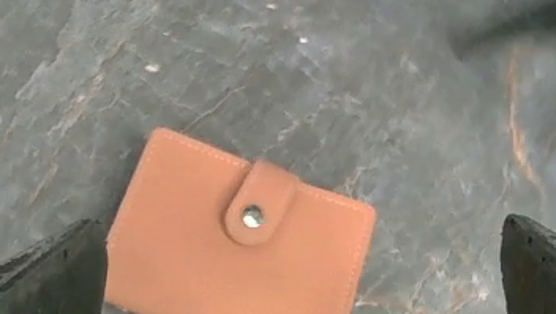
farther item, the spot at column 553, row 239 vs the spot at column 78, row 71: The spot at column 78, row 71
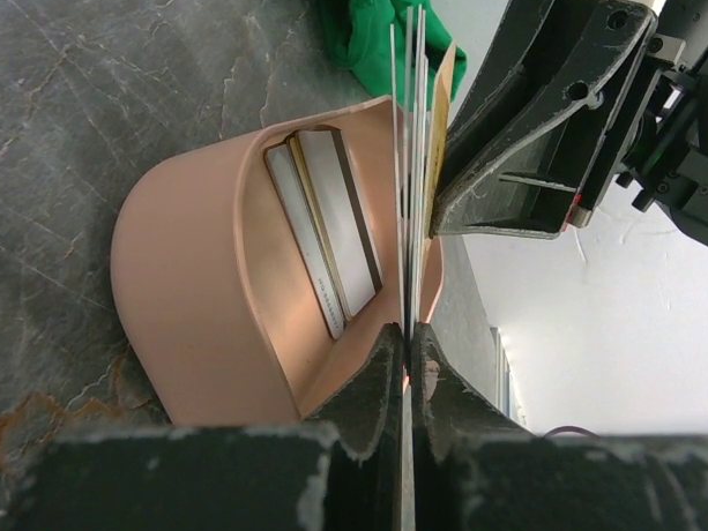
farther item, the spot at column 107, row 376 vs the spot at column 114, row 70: The spot at column 114, row 70
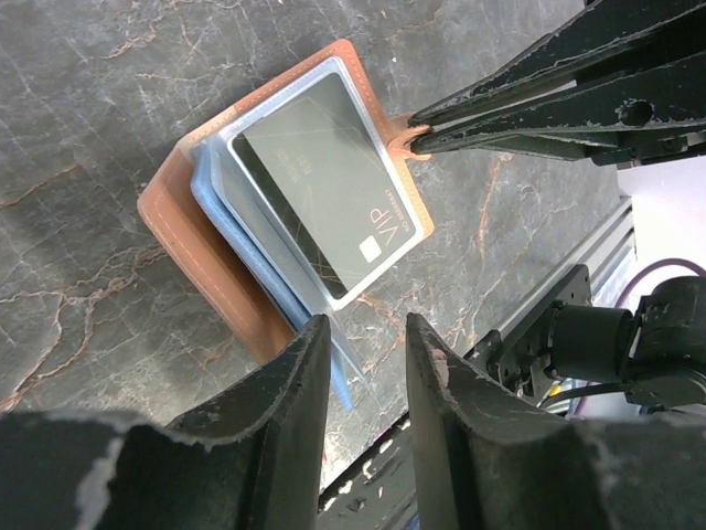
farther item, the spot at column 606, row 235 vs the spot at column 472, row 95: The spot at column 606, row 235
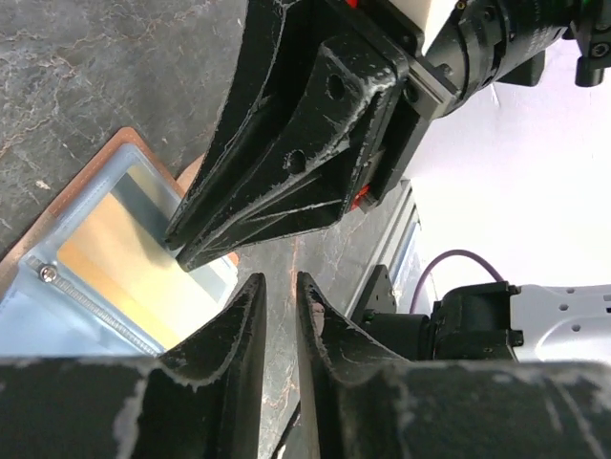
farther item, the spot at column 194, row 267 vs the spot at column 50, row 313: The spot at column 194, row 267
